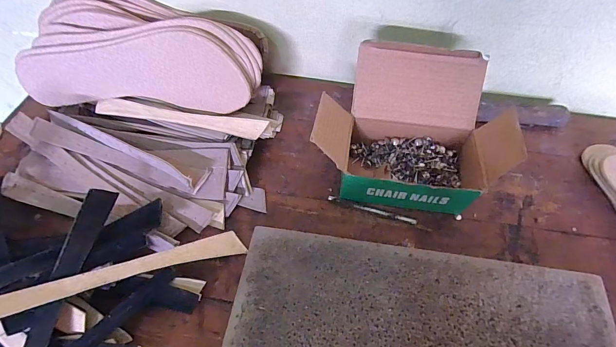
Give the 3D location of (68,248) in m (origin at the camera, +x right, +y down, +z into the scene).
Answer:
(-0.178, 0.056, 0.251)

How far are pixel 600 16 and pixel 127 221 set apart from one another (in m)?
0.465

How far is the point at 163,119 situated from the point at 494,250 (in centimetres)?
35.2

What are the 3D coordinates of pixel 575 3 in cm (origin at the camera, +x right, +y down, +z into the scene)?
(24.5, -15.5, 30.7)

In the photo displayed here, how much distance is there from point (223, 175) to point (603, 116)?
1.497ft

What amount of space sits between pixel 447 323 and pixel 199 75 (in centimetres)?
31.4

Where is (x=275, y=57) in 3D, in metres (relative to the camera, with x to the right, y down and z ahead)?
(-0.042, -0.146, 0.426)

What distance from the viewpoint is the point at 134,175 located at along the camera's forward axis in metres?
0.330

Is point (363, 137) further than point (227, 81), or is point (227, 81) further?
point (363, 137)

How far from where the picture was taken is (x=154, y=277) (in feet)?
0.891

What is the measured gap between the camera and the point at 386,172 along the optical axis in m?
0.334

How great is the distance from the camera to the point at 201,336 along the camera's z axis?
0.269 metres

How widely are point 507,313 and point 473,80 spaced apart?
203 millimetres

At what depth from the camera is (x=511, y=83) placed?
1.284 feet

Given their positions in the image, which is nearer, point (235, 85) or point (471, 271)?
point (471, 271)

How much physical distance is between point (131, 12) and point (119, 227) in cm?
23.9

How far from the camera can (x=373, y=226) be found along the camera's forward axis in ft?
1.053

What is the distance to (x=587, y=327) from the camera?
0.857ft

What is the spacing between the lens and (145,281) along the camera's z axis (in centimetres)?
26.9

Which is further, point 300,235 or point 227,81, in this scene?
point 227,81

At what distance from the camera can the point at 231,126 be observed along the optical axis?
33.6cm
